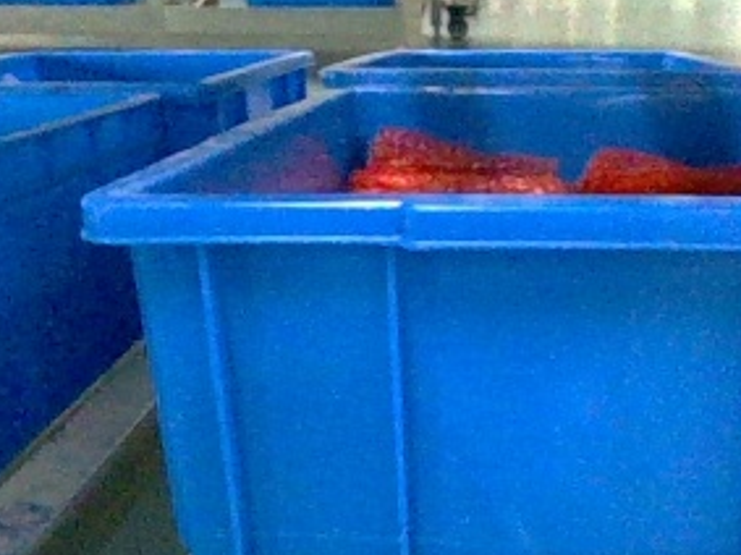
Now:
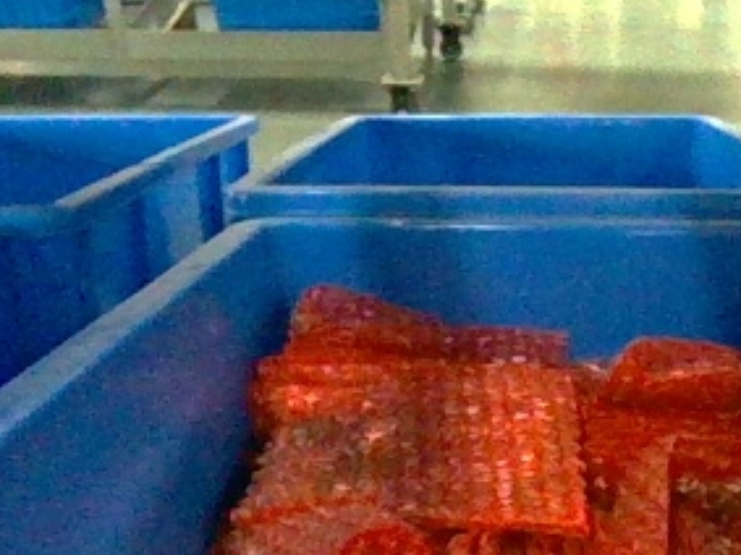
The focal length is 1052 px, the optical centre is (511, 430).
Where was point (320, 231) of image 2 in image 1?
[388, 96]
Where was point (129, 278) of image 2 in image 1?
hidden
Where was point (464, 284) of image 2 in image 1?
[487, 133]
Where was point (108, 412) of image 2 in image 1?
[286, 156]
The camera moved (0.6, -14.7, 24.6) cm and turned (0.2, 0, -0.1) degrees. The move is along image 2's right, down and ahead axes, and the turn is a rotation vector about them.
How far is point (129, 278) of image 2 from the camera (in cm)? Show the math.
In image 1: hidden, so can't triangulate
Estimated depth ≈ 68.9 cm
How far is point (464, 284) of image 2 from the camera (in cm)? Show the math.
In image 1: (487, 133)
Lens distortion: small
Corrected for the turn = (487, 133) rotated by (-0.2, 0, 0.1) degrees = (488, 137)
Disparity in y = 137 − 284 = -147 px
Pixels from centre = 137 − 430 = -293 px
Depth = (focal length × move down − pixels from centre × move ahead) / disparity = (1052 × (-14.7) − (-293) × 24.6) / (-147) = (-15464.4 − (-7207.8)) / (-147) = -8256.6 / (-147) = 56.2 cm
